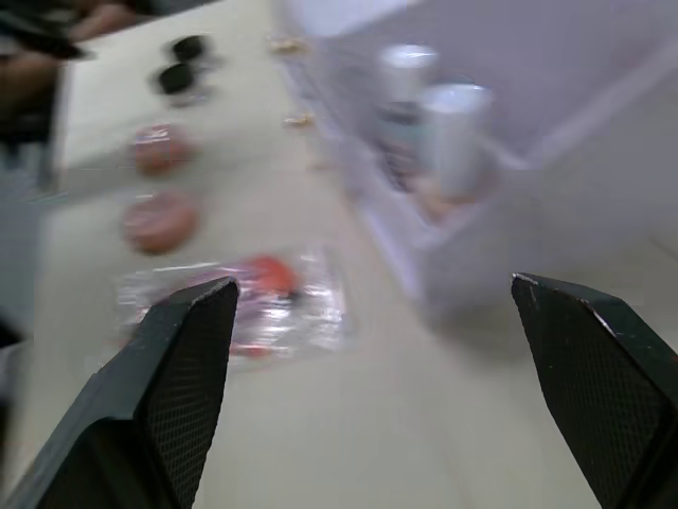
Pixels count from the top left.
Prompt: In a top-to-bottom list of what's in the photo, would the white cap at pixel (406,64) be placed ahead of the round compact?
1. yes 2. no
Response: 1. yes

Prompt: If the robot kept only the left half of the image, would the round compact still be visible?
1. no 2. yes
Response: 2. yes

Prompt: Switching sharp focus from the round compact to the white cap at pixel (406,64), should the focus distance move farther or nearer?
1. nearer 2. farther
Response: 1. nearer

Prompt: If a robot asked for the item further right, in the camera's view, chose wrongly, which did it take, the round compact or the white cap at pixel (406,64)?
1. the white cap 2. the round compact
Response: 2. the round compact

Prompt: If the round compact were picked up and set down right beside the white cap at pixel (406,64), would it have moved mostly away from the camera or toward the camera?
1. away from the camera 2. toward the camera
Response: 2. toward the camera

